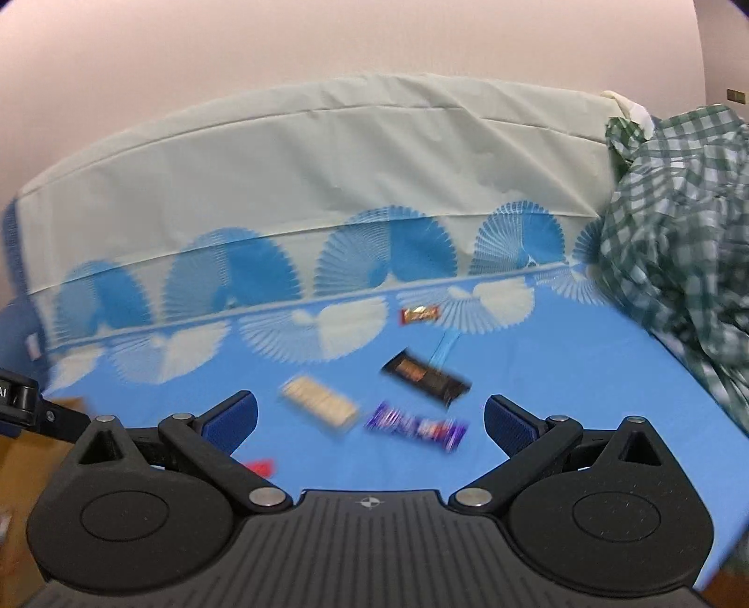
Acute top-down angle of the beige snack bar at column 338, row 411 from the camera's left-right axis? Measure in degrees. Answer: 38
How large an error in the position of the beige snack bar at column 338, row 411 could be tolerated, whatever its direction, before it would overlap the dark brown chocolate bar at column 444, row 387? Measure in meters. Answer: 0.09
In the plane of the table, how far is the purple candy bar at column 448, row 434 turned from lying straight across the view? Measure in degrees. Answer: 26
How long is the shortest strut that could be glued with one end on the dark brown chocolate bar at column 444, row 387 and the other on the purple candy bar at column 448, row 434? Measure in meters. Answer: 0.05
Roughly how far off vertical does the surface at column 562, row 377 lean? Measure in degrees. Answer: 90
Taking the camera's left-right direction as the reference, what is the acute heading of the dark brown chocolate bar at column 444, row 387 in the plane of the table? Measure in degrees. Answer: 43
